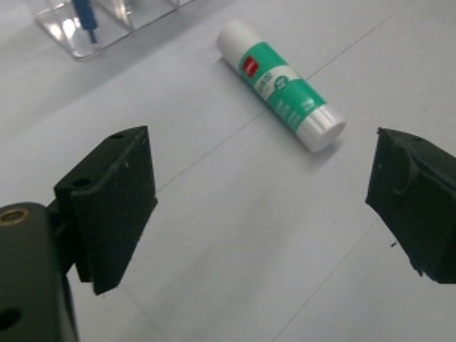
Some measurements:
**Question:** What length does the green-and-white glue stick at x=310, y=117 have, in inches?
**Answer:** Along its longest axis, the green-and-white glue stick at x=310, y=117 measures 3.8 inches.

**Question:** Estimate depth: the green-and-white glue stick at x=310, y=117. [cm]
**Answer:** Looking through the camera, the green-and-white glue stick at x=310, y=117 is about 17.6 centimeters away.

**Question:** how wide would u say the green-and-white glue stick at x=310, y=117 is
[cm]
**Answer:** The real width of the green-and-white glue stick at x=310, y=117 is roughly 2.3 centimeters.

